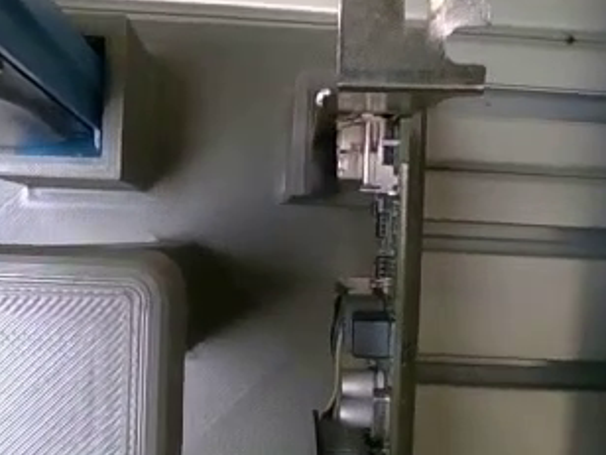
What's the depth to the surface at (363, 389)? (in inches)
I'd say 5.8 in.
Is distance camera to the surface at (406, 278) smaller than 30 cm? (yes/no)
yes
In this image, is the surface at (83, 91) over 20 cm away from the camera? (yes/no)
no
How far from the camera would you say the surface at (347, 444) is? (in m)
0.144 m.
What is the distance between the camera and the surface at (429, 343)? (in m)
The camera is 0.223 m from the surface at (429, 343).
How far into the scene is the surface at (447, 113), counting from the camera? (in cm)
Maybe 22.4 cm.
